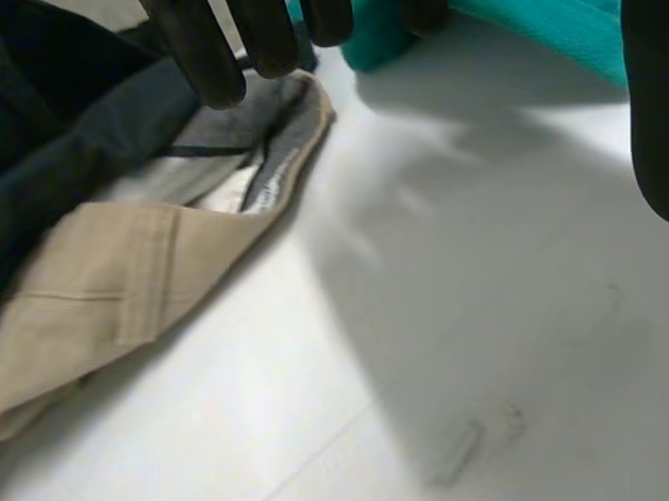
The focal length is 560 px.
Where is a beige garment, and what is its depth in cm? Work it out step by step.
Pixel: (118, 271)
Endpoints: (92, 203), (174, 324)
Size in the image = √((174 - 92)² + (324 - 203)²) = 146 px
Real size ≈ 5.5 cm
Distance from the camera = focal length · real size / size in the image = 560 · 5.5 / 146 = 21.1 cm
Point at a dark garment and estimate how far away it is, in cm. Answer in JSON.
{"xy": [66, 106], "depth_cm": 26.9}
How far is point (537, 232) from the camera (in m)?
0.17
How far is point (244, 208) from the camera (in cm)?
25.9
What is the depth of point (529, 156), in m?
0.19
